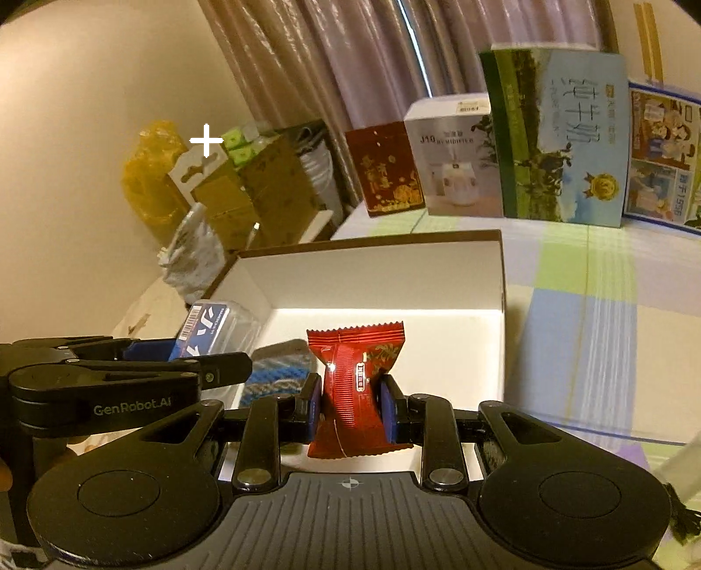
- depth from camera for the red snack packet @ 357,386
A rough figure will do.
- Around 128 mm.
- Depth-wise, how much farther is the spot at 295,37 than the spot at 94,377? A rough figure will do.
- The spot at 295,37 is 1023 mm farther back.
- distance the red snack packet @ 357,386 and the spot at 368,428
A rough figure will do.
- Around 17 mm, point to point.
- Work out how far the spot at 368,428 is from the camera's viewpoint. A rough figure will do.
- Approximately 122 mm.
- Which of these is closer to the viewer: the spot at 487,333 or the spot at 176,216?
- The spot at 487,333, by the look of it.
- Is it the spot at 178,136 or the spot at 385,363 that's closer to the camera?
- The spot at 385,363 is nearer.
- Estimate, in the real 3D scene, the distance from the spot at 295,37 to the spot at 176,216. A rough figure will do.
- Estimated: 994 mm.
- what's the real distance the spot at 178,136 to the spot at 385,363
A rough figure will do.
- Looks like 1524 mm.
